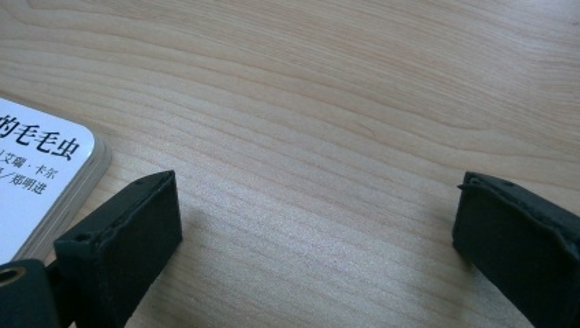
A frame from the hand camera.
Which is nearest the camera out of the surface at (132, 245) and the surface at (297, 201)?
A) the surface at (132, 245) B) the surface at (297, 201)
A

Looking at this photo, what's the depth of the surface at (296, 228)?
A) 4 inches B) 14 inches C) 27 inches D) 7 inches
A

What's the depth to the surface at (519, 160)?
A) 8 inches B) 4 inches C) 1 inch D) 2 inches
B

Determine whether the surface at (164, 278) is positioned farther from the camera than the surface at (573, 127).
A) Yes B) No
B

